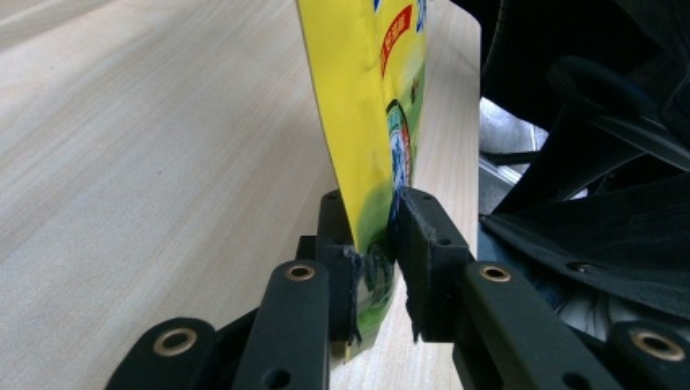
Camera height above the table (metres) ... 0.14
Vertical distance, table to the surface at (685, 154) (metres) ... 0.04
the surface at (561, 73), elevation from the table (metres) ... 0.03
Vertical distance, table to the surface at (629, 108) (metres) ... 0.05
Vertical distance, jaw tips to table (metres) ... 0.06
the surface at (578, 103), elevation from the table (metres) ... 0.03
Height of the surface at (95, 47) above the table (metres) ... 0.00
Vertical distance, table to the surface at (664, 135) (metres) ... 0.05
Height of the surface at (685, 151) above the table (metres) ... 0.05
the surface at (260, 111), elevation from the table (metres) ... 0.00
